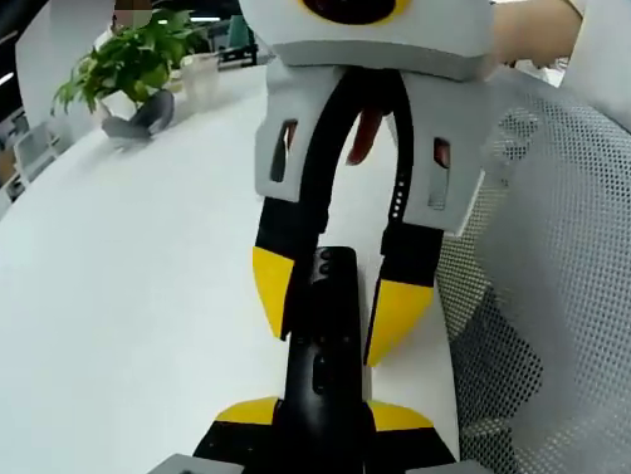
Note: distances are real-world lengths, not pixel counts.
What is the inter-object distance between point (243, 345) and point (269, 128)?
0.12 metres

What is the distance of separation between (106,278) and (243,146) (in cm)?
24.3

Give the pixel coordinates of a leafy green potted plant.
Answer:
[135, 62]

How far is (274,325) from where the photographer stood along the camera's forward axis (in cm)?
11.7

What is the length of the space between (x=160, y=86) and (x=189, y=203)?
40.9 centimetres

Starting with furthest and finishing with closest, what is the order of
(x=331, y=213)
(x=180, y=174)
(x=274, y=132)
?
(x=180, y=174) > (x=331, y=213) > (x=274, y=132)

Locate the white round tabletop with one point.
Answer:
(99,321)

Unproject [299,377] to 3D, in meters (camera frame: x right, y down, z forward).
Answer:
(-0.008, 0.066, 0.113)

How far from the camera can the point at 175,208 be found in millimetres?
248

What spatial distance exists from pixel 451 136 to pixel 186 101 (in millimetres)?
622

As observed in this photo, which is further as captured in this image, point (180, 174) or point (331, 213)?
point (180, 174)

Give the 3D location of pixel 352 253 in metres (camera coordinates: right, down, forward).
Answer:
(0.024, 0.011, 0.171)

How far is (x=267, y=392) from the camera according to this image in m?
0.12

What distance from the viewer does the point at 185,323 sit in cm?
15.3

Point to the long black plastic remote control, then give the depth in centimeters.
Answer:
(323, 372), 11.3 centimeters

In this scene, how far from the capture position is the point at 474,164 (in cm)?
7.7

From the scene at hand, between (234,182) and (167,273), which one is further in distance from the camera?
(234,182)

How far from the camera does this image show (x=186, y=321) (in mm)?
154

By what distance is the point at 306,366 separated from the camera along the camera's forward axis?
11.7 cm

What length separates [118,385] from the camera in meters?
0.12
